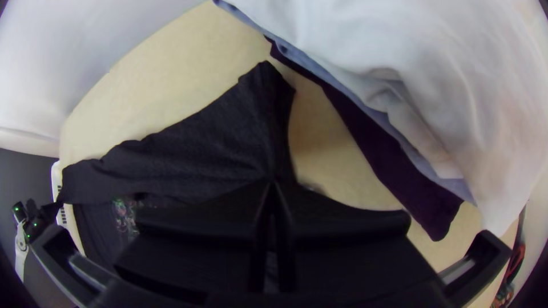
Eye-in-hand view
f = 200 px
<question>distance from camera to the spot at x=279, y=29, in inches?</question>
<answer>about 4.4 in</answer>
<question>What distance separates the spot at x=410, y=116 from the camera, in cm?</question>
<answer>about 9.3 cm</answer>
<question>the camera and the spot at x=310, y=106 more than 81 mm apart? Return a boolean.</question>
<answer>true</answer>
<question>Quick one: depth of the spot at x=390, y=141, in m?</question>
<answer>about 0.129 m</answer>
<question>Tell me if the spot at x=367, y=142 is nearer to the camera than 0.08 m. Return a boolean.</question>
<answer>false</answer>
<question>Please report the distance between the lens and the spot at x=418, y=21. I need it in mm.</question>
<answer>about 62 mm</answer>
